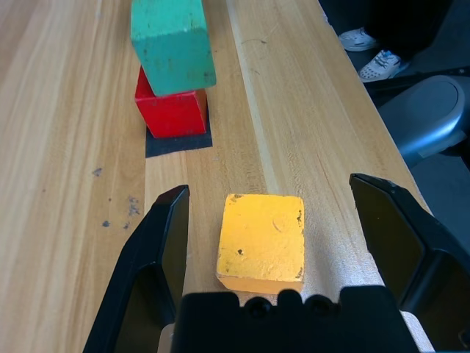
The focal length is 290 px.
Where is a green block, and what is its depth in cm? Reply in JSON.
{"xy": [169, 29], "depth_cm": 14.9}
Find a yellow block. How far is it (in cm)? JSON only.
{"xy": [261, 250], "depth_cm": 12.7}
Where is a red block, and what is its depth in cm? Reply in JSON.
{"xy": [172, 115], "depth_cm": 19.5}
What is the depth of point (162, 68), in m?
0.163
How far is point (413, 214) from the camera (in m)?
0.084
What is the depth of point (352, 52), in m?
1.311
